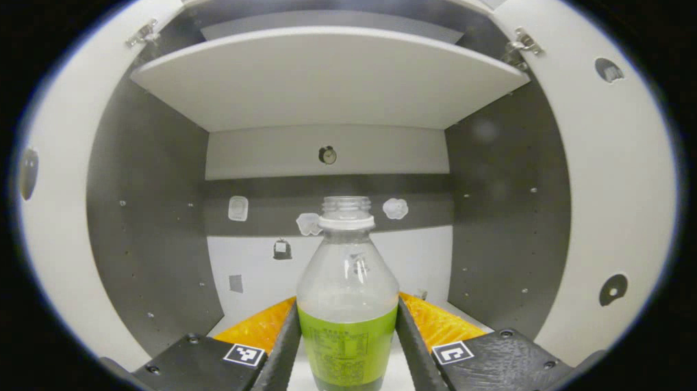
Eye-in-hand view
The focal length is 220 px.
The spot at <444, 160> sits 42 cm from the camera.
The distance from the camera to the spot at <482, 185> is 32 cm.
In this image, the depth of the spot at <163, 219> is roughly 21 cm.
